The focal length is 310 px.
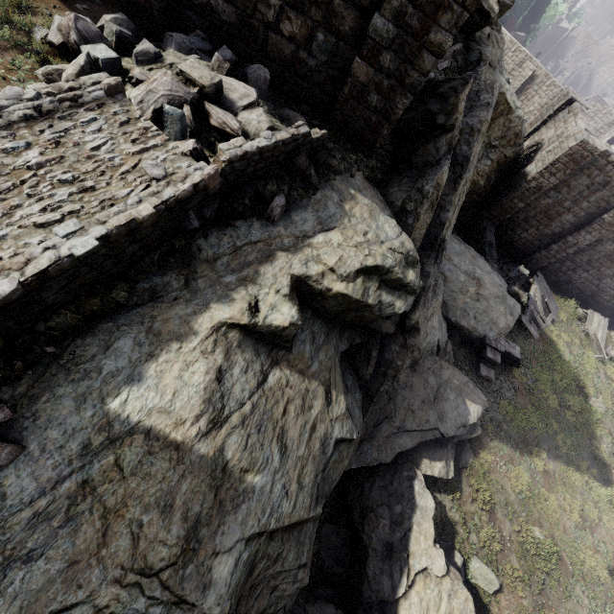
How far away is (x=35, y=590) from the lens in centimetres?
257

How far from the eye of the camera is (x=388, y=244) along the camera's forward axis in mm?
6324

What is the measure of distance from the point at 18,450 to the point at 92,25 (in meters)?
5.93

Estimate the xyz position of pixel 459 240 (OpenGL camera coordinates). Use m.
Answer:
(9.10, 3.99, -18.38)

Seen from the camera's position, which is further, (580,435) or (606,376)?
(606,376)

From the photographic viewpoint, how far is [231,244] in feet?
15.7

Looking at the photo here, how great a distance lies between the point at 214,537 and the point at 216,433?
1057 mm

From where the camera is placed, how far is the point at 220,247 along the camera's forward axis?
4727 millimetres

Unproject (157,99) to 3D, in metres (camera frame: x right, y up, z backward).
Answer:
(-2.18, 3.03, -4.48)

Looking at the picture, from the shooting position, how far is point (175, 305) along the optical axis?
13.4 ft

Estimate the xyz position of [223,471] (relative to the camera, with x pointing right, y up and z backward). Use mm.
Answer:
(-994, -1948, -3635)

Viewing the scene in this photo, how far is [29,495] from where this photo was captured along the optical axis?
9.23ft

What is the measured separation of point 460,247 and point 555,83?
28.0 metres

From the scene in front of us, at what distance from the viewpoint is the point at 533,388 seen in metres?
16.1

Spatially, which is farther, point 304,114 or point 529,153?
point 529,153

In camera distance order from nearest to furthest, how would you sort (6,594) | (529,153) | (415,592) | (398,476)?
(6,594)
(415,592)
(398,476)
(529,153)

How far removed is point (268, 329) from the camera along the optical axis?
14.8 feet

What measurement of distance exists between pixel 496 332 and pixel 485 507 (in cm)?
775

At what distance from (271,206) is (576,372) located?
69.7 ft

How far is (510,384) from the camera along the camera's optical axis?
15578 mm

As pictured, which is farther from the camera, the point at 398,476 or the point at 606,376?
the point at 606,376

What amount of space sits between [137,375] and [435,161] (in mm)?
8041

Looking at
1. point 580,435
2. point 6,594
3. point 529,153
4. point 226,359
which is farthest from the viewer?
point 529,153
